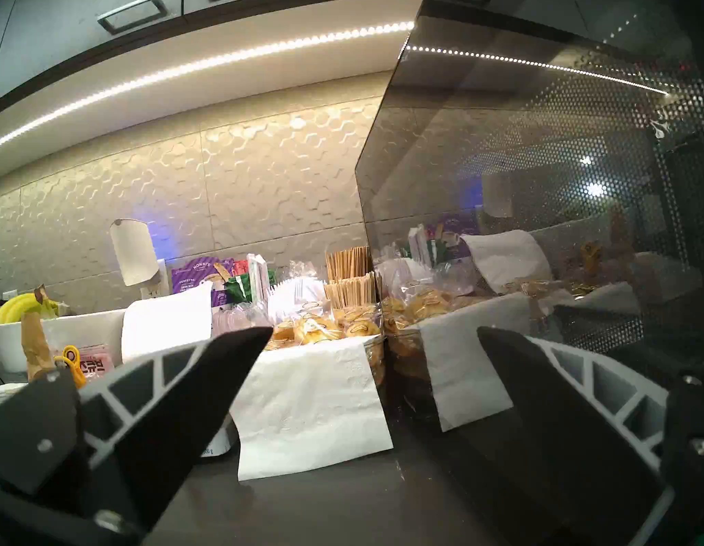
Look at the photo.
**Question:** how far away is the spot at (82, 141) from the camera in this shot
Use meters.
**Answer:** 0.788 m

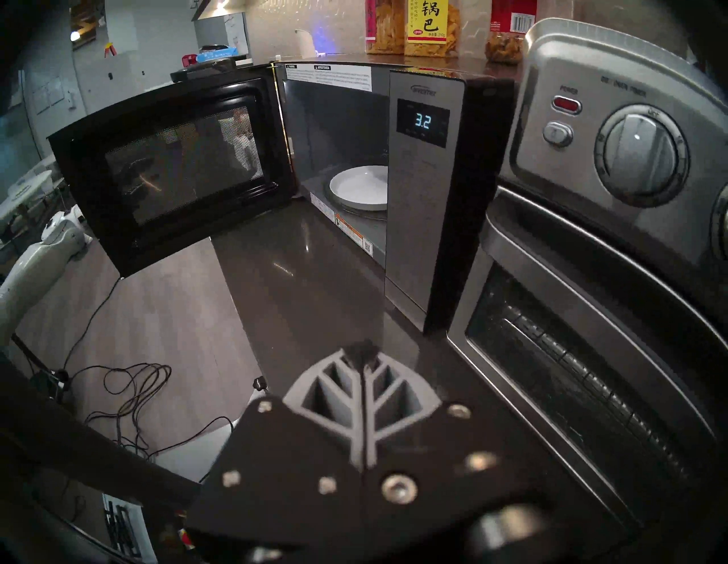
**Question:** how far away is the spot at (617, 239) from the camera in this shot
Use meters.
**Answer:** 0.131 m

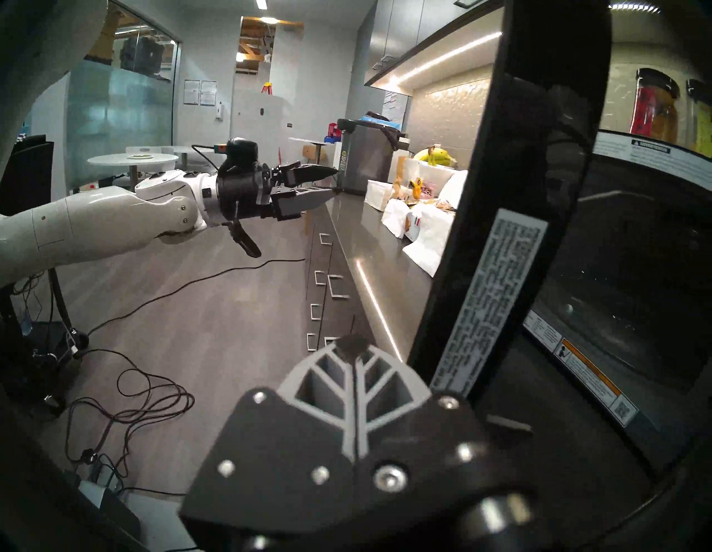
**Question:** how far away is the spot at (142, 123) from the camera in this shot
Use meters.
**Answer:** 3.183 m

